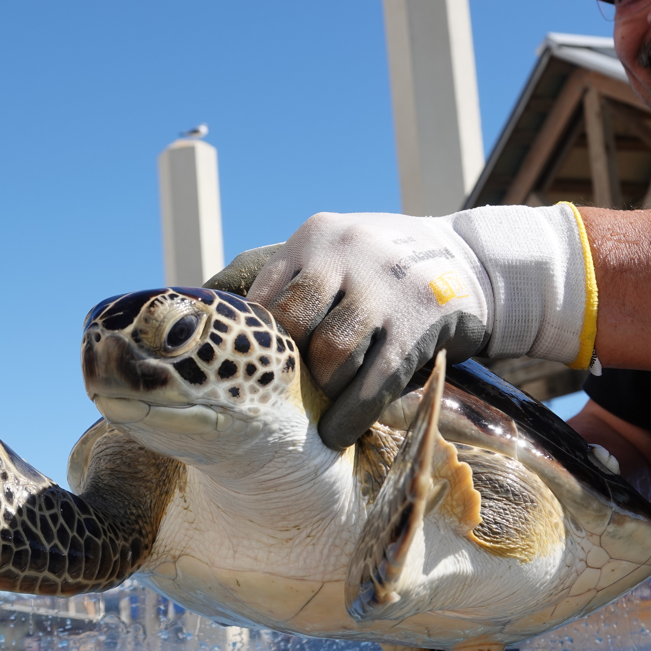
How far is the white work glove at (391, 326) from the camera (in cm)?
70.0
